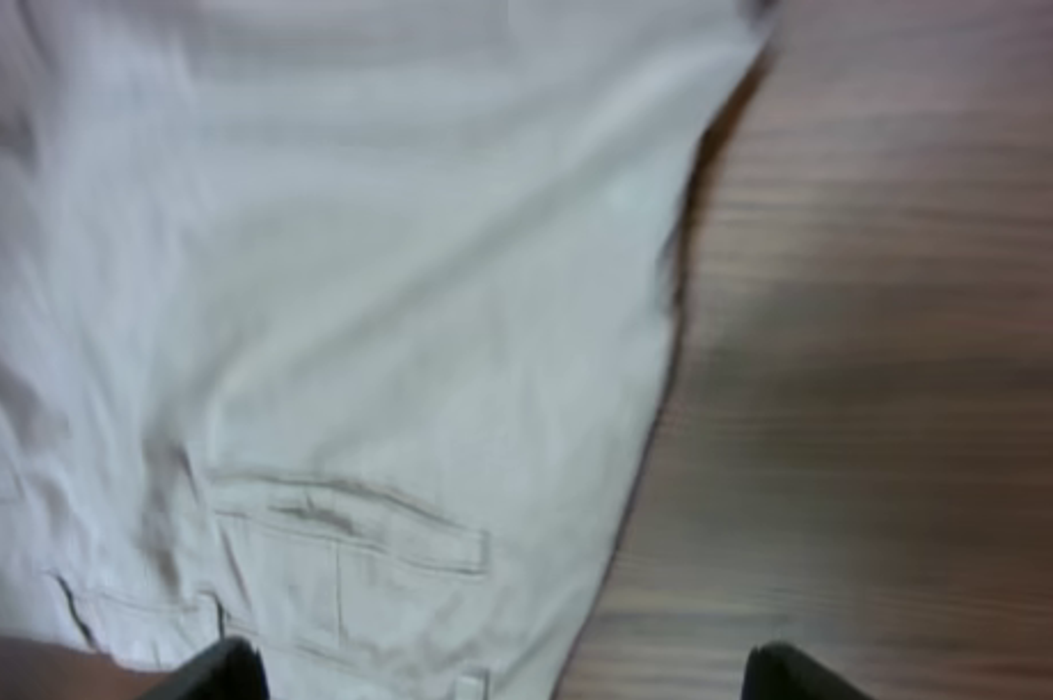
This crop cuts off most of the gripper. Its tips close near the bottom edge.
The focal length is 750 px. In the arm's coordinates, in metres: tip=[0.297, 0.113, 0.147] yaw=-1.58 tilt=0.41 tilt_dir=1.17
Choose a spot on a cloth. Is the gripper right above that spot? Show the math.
Cloth: pixel (225, 330)
Where the gripper would land: (688, 395)
Gap right in the image ~ -0.189 m
Gap up in the image ~ 0.006 m
Image right, in the arm's axes = (cos(yaw), sin(yaw)) = (cos(-1.58), sin(-1.58)) = (-0.009, -1.000)
Image up, in the arm's axes = (-sin(yaw), cos(yaw)) = (1.000, -0.009)
Move = gap right * image right + gap up * image up = -0.189 * (-0.009, -1.000) + 0.006 * (1.000, -0.009) = (0.008, 0.189) m
Target = tip + move = (0.297, 0.113) + (0.008, 0.189) = (0.305, 0.302) m
Distance to move = sqrt(0.008**2 + 0.189**2) = 0.189 m
Lined up (within 0.02 m)? 0.189 >= 0.02, so no
